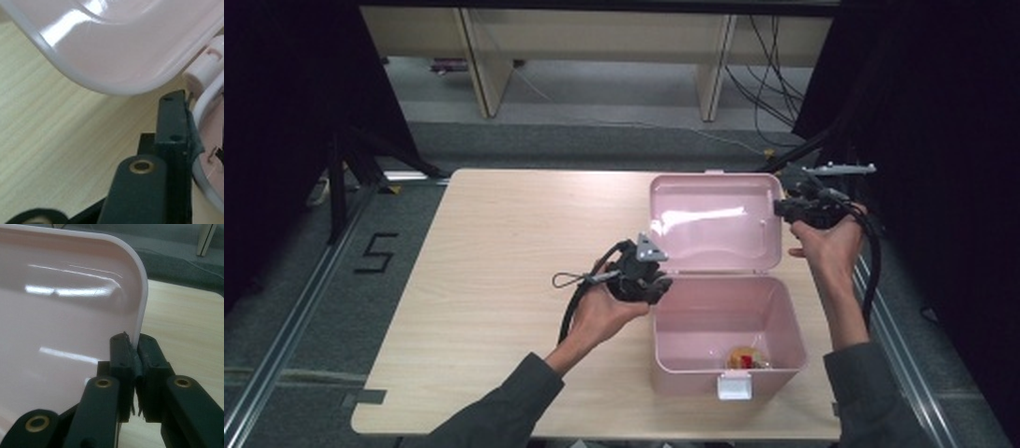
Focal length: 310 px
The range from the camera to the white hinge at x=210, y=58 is 9.2 centimetres.
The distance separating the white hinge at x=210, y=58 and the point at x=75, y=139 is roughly 15.9 centimetres.
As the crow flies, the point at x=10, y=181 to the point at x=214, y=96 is 17.9 centimetres.
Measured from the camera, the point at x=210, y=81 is 9.0 centimetres away.
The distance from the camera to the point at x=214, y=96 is 8.7 centimetres.
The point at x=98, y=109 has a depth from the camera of 24.6 centimetres.
